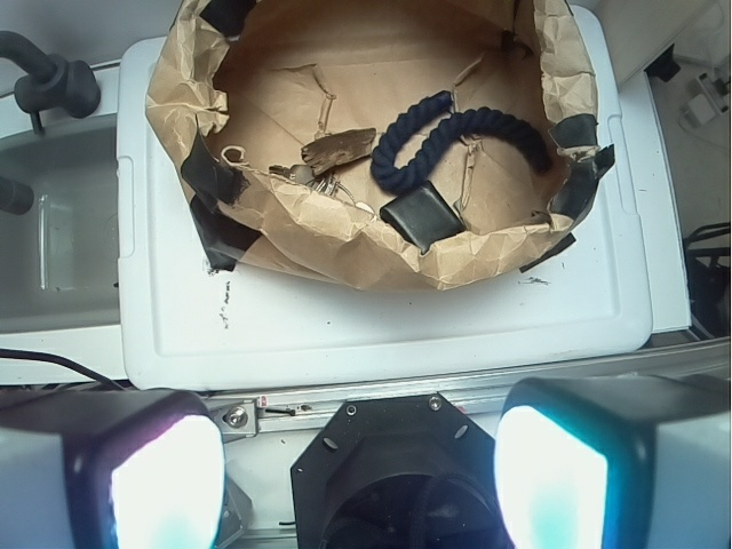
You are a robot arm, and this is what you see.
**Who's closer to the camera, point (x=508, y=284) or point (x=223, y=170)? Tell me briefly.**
Point (x=223, y=170), it seems.

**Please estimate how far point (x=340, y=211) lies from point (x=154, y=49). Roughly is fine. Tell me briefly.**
I'd say 264 mm.

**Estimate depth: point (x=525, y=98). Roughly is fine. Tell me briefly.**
Point (x=525, y=98) sits about 277 mm away.

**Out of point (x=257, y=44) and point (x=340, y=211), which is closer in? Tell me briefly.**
It looks like point (x=340, y=211) is nearer.

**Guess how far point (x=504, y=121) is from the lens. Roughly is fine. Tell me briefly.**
It's roughly 276 mm from the lens.

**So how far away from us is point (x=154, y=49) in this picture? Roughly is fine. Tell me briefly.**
I'd say 310 mm.

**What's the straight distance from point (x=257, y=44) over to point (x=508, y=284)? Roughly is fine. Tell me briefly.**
Just about 269 mm.

